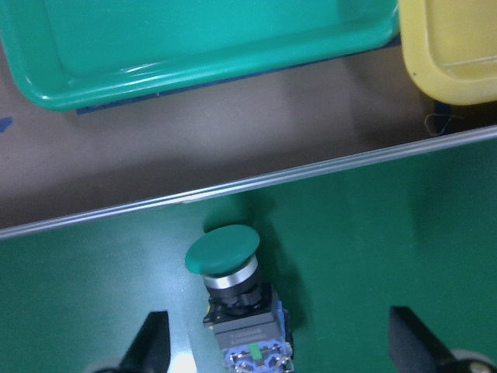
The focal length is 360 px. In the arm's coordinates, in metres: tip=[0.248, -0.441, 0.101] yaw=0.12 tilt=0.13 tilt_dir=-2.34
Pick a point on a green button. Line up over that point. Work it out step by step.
Green button: pixel (218, 252)
Going straight down, the gripper lands at: (278, 274)
Gap right in the picture: about -0.030 m
Gap up in the picture: about 0.019 m
Picture right, in the arm's axes = (cos(yaw), sin(yaw)) = (cos(0.12), sin(0.12)) = (0.993, 0.120)
Picture up, in the arm's axes = (-sin(yaw), cos(yaw)) = (-0.120, 0.993)
Move = gap right * picture right + gap up * picture up = -0.030 * (0.993, 0.120) + 0.019 * (-0.120, 0.993) = (-0.032, 0.015) m
Goal = tip + move = (0.248, -0.441) + (-0.032, 0.015) = (0.216, -0.426) m
Length of the move = sqrt((-0.032)^2 + 0.015^2) = 0.035 m
Already lined up (within 0.02 m)? 0.035 >= 0.02, so no
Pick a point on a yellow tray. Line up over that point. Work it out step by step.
Yellow tray: pixel (449, 35)
Going straight down, the gripper lands at: (278, 274)
Gap right in the picture: about 0.107 m
Gap up in the picture: about 0.134 m
Picture right, in the arm's axes = (cos(yaw), sin(yaw)) = (cos(0.12), sin(0.12)) = (0.993, 0.120)
Picture up, in the arm's axes = (-sin(yaw), cos(yaw)) = (-0.120, 0.993)
Move = gap right * picture right + gap up * picture up = 0.107 * (0.993, 0.120) + 0.134 * (-0.120, 0.993) = (0.090, 0.146) m
Goal = tip + move = (0.248, -0.441) + (0.090, 0.146) = (0.338, -0.295) m
Length of the move = sqrt(0.090^2 + 0.146^2) = 0.172 m
Already lined up (within 0.02 m)? 0.172 >= 0.02, so no
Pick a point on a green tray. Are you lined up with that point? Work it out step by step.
Green tray: pixel (78, 54)
Going straight down, the gripper lands at: (278, 274)
Gap right in the picture: about -0.137 m
Gap up in the picture: about 0.132 m
Picture right, in the arm's axes = (cos(yaw), sin(yaw)) = (cos(0.12), sin(0.12)) = (0.993, 0.120)
Picture up, in the arm's axes = (-sin(yaw), cos(yaw)) = (-0.120, 0.993)
Move = gap right * picture right + gap up * picture up = -0.137 * (0.993, 0.120) + 0.132 * (-0.120, 0.993) = (-0.152, 0.115) m
Goal = tip + move = (0.248, -0.441) + (-0.152, 0.115) = (0.096, -0.326) m
Length of the move = sqrt((-0.152)^2 + 0.115^2) = 0.191 m
Lined up (within 0.02 m)? 0.191 >= 0.02, so no
